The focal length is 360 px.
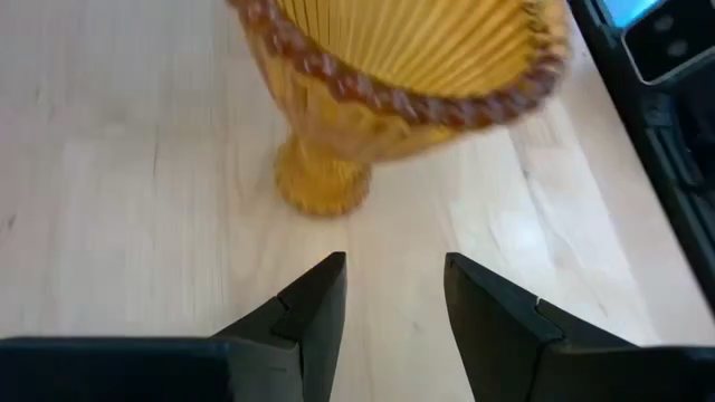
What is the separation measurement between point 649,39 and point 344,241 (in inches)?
8.83

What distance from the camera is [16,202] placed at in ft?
0.365

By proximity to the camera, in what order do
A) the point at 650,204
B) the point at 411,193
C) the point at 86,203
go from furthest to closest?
the point at 650,204
the point at 411,193
the point at 86,203

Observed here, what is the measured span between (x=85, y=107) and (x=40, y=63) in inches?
0.92

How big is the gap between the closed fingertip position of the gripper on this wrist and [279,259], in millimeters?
44

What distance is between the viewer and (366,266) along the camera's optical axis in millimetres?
138

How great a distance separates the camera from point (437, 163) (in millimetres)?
167

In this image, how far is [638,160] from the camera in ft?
0.710

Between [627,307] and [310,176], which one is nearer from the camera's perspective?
[310,176]

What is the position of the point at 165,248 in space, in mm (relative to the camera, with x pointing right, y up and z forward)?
(-65, -14, 119)

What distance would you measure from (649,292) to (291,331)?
0.197m

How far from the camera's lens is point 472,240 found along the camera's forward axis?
0.516 feet

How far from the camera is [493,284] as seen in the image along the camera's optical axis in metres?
0.082

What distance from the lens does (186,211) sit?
125mm

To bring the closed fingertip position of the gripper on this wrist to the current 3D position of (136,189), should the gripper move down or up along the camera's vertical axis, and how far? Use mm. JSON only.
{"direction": "up", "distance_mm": 24}

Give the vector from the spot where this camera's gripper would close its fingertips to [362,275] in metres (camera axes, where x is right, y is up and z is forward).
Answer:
(-0.009, -0.007, 0.027)

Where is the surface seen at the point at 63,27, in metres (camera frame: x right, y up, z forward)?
(-0.113, 0.068, 0.136)

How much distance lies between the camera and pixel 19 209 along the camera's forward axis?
11.1cm

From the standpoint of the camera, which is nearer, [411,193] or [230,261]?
[230,261]

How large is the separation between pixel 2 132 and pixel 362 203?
0.124 meters

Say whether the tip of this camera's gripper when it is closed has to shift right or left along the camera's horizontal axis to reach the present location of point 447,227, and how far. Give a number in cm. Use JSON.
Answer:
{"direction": "right", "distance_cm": 2.7}

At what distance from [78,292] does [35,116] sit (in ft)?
0.209

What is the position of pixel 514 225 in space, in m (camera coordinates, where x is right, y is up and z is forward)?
(0.071, -0.009, 0.168)

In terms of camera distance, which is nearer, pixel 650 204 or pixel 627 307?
pixel 627 307

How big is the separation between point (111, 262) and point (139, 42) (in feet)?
0.293

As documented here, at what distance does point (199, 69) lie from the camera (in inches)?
5.79

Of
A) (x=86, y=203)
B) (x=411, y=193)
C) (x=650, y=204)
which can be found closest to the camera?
(x=86, y=203)
